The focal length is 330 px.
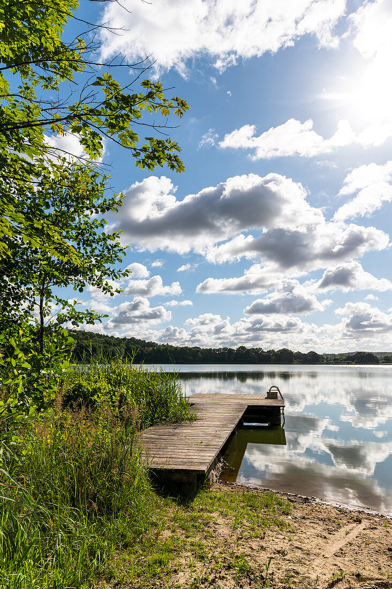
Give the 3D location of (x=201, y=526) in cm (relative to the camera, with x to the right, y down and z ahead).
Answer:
(6, 295, 415)

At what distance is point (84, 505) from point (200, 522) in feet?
5.17

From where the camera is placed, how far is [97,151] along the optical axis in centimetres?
346

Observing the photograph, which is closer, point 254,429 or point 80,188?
point 80,188

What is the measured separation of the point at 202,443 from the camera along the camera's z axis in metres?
6.70

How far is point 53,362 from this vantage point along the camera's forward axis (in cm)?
405

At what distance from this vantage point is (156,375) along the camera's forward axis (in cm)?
993

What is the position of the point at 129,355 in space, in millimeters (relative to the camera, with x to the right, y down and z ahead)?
(-2082, 1914, 10172)

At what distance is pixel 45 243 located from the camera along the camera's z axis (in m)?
3.76

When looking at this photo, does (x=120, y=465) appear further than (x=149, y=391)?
No

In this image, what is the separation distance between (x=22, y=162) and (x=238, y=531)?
500 centimetres

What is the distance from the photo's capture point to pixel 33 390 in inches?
144

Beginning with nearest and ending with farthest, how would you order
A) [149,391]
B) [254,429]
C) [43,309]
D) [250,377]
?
[43,309] → [149,391] → [254,429] → [250,377]

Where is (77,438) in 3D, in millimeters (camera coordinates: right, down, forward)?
(-1483, 1805, 4074)

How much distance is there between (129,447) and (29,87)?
5.21 metres

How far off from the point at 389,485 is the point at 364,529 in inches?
141

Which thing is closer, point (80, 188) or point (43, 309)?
point (80, 188)

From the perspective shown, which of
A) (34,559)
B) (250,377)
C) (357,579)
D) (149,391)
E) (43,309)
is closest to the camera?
(34,559)

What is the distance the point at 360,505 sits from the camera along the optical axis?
609 centimetres

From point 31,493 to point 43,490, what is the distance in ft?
0.41

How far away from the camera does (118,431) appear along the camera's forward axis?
439 centimetres

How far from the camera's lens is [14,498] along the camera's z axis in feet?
10.2

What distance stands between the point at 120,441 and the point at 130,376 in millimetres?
5205
